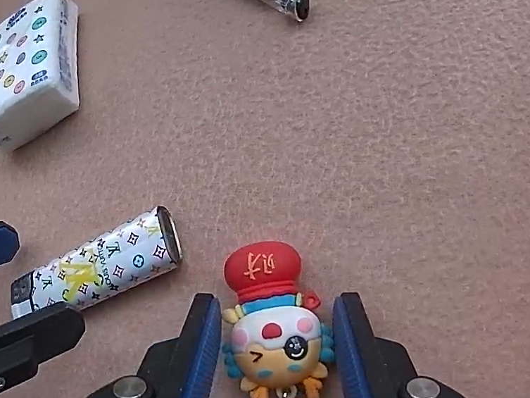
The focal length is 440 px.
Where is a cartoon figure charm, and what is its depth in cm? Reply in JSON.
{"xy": [279, 349], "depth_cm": 10.5}
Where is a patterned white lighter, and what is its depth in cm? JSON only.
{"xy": [141, 247], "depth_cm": 13.9}
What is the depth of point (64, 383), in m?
0.14
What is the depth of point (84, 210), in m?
0.17
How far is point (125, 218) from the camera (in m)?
0.16
